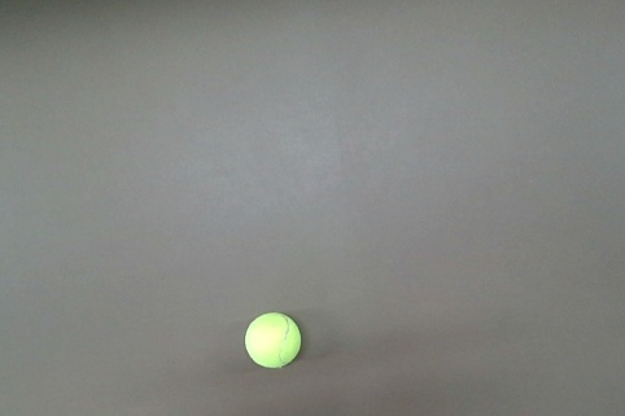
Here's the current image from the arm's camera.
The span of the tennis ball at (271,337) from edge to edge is 64 millimeters.
